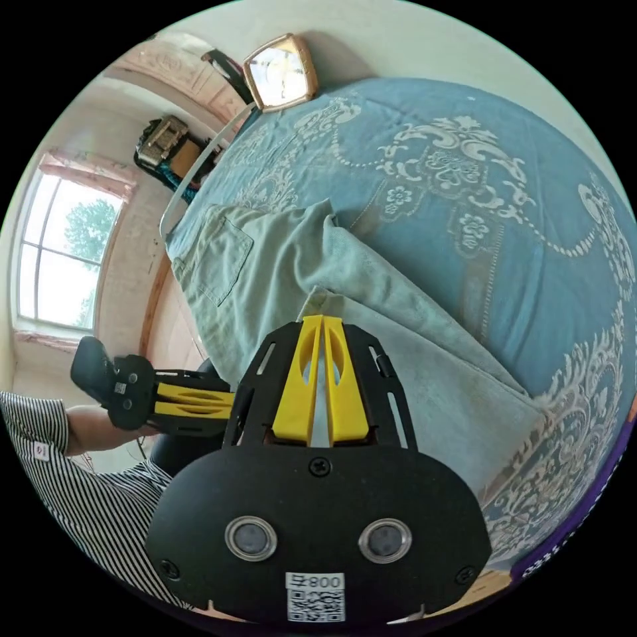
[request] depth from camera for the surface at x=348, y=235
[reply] 246mm
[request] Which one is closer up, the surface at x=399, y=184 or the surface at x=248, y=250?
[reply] The surface at x=399, y=184
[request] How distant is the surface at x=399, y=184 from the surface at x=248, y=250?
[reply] 325mm
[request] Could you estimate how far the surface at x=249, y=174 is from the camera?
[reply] 492mm
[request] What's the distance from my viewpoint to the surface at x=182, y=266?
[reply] 511mm
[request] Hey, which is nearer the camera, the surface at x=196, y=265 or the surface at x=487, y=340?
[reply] The surface at x=487, y=340
